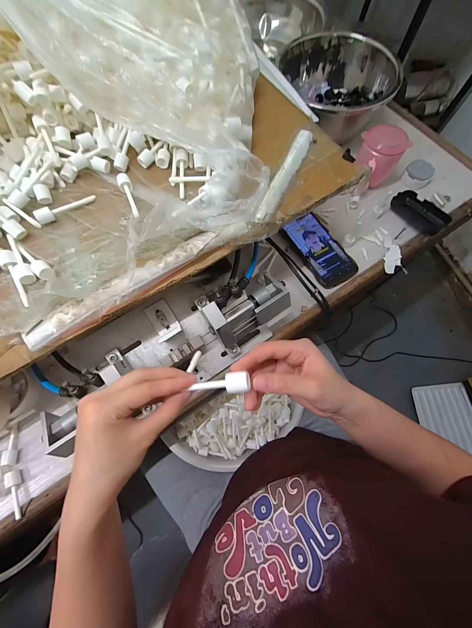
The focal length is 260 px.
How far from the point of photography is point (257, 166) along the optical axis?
0.339m

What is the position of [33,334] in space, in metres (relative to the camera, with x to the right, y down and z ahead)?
(-0.236, 0.024, 0.300)

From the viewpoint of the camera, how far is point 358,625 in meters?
0.160

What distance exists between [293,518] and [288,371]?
0.439 ft

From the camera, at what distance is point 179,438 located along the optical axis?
57.4 centimetres

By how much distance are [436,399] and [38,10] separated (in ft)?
5.041

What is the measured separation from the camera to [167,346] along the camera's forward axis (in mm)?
413

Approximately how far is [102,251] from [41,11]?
0.248 metres

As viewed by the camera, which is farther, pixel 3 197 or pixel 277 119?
pixel 277 119

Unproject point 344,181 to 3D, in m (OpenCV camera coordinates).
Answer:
(0.156, -0.190, 0.369)

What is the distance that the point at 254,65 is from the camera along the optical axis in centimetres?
38.9

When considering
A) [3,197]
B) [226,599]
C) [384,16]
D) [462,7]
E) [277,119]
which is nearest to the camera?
[226,599]

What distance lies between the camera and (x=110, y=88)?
0.289 m

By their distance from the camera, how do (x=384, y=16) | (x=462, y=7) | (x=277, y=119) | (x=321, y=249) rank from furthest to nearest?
(x=384, y=16) → (x=462, y=7) → (x=321, y=249) → (x=277, y=119)

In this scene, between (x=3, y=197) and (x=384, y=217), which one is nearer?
(x=3, y=197)

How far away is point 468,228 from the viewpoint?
1163 millimetres

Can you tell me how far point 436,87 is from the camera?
1.045m

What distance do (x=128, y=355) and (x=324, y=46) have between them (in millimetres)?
724

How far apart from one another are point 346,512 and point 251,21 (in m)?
1.085

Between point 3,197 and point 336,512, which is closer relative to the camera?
point 336,512

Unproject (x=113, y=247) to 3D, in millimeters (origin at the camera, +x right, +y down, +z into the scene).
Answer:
(-164, -89, 344)

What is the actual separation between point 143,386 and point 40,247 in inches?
10.81

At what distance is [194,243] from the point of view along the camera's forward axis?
33.3 centimetres
